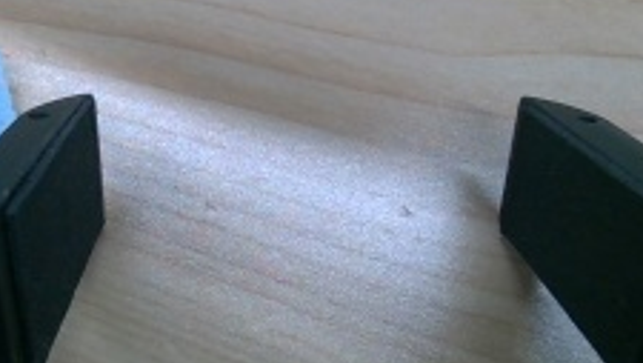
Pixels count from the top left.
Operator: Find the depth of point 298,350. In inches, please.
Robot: 3.8
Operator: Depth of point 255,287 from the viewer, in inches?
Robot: 3.9
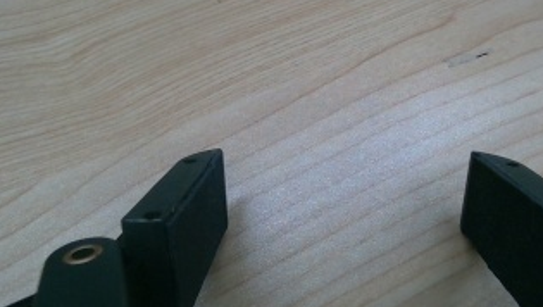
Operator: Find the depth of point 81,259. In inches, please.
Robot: 2.6
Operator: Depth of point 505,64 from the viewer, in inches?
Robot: 5.1
